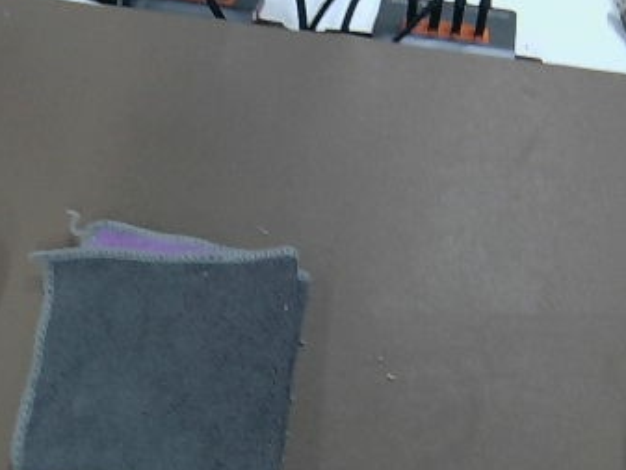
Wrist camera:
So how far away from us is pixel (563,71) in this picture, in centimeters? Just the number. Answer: 48.3
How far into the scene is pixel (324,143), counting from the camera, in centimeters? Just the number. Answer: 46.2
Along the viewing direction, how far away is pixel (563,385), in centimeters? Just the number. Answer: 40.5
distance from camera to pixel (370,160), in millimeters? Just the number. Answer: 458
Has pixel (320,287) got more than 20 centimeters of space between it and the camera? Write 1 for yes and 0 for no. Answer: 1
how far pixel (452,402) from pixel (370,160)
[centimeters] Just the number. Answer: 13.5
